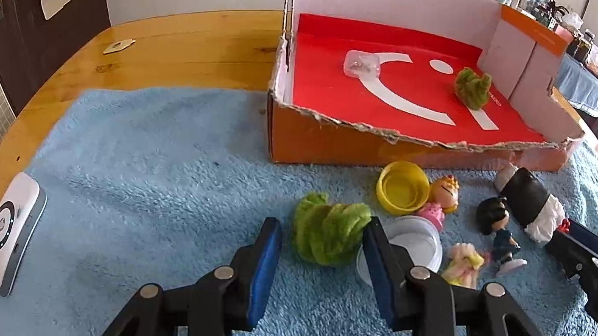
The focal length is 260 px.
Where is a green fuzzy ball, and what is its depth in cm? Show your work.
Location: (326, 232)
Edge pixels: (293, 221), (361, 239)
Apparent span = sqrt((361 - 293)^2 + (239 - 221)^2) = 70 px
Physical span ≈ 3.1 cm
Distance = focal length * physical span / apparent span = 260 * 3.1 / 70 = 11.5 cm
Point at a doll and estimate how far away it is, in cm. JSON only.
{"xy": [491, 213], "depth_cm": 13.1}
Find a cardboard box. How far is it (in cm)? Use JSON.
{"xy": [404, 16], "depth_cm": 27.5}
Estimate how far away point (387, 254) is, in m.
0.087
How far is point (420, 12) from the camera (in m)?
0.270
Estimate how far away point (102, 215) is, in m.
0.112
